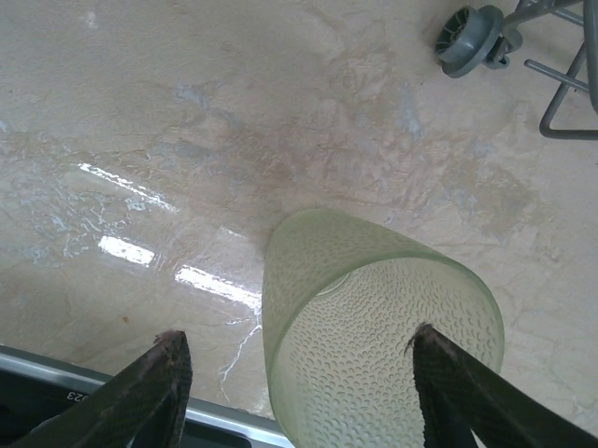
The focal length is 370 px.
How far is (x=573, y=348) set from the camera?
27.5 cm

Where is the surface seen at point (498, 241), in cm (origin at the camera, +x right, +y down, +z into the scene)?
(13.5, 1.3, 24.1)

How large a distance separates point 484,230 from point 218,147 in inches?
6.93

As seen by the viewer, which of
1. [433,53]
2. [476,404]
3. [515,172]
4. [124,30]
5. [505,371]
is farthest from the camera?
[505,371]

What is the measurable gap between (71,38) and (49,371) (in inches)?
7.20

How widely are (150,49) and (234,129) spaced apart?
5.5 centimetres

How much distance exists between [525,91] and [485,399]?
0.725ft

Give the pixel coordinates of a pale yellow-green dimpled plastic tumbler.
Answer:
[374, 344]

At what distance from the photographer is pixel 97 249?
0.198m

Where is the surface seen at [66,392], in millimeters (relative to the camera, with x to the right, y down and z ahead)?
(-134, 100, 211)

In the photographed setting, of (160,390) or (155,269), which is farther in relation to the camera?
(155,269)

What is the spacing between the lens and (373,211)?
0.220 metres

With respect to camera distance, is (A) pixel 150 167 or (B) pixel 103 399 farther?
(A) pixel 150 167

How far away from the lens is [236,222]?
208 millimetres

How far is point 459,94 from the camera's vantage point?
0.212m

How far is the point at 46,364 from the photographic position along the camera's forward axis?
209 millimetres

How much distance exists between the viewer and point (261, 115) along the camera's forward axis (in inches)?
7.72

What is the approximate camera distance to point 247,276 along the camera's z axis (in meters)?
0.217
